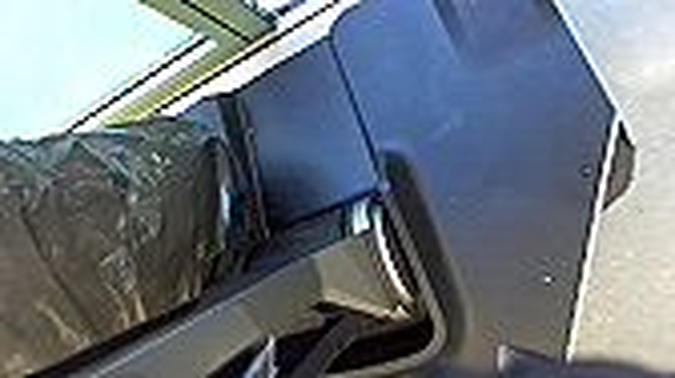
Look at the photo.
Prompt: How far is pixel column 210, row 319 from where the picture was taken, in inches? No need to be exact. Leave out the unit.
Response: 7

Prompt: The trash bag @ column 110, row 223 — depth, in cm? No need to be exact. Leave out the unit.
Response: 27

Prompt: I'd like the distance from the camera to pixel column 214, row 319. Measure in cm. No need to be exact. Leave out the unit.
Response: 17

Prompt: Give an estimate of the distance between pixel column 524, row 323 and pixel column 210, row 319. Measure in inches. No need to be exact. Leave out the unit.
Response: 12

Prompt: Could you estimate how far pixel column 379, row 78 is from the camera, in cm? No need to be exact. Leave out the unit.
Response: 45

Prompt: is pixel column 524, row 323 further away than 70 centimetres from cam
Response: No.

